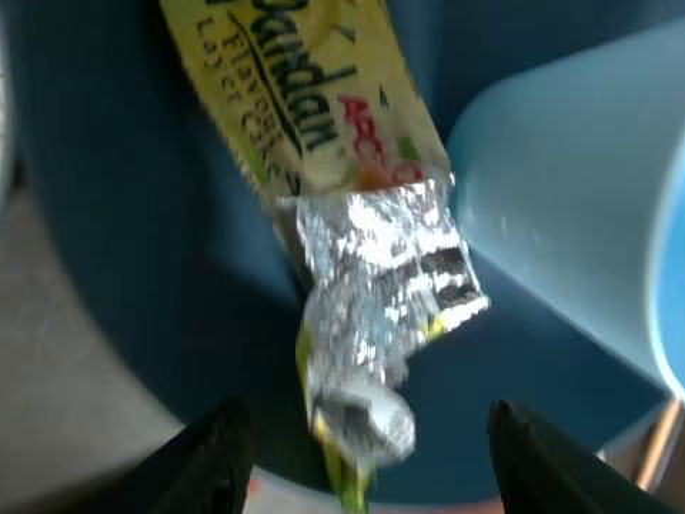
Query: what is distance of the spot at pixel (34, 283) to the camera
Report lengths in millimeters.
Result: roughly 123 millimeters
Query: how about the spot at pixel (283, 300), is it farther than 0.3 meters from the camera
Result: no
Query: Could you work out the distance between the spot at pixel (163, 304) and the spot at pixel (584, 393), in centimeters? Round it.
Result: roughly 14 centimeters
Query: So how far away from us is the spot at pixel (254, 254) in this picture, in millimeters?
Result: roughly 136 millimeters
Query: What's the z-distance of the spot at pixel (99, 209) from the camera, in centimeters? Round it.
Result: roughly 9 centimeters
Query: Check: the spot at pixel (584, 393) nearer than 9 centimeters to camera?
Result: no
